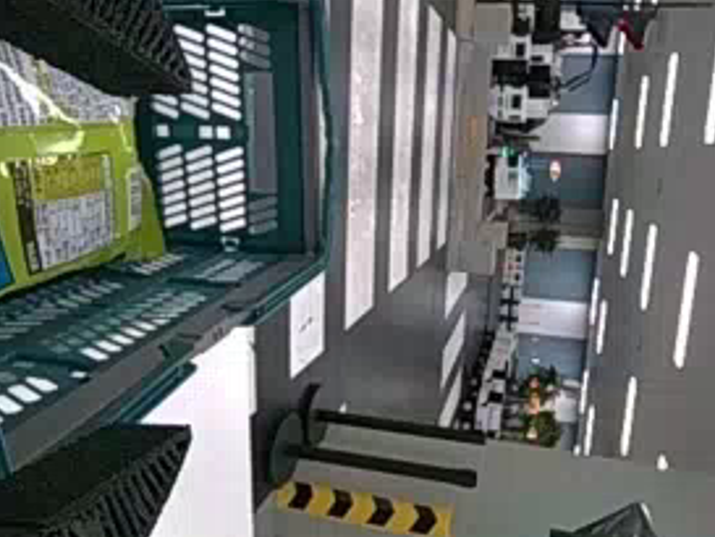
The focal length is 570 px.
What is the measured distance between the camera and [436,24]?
4.885 metres

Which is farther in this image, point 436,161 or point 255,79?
point 436,161

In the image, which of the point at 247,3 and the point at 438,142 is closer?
the point at 247,3

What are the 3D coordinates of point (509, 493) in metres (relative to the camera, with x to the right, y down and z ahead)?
(0.714, 1.056, 2.620)

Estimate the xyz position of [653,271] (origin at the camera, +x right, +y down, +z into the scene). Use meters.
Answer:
(4.153, 0.037, 7.639)

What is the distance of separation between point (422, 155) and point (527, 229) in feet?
30.785

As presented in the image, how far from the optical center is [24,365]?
27.7cm

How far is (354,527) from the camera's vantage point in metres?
2.542

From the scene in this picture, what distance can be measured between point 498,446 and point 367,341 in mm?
1172

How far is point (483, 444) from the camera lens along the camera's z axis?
9.064 ft

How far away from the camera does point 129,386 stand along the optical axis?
250 millimetres

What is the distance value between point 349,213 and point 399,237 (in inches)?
45.21

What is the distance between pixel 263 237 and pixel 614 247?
40.244 feet

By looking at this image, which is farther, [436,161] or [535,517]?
[436,161]

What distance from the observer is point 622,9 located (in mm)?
5477

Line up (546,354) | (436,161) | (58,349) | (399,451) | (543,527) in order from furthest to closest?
(546,354), (436,161), (399,451), (543,527), (58,349)

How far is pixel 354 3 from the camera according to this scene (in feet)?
9.751

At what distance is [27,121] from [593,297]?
14095 millimetres

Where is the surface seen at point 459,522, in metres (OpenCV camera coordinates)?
(0.445, 1.100, 2.437)

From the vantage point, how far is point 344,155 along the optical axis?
3.061 metres

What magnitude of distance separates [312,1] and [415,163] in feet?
14.102

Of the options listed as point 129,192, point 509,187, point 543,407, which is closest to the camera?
point 129,192

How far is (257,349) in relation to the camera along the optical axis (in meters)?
2.352
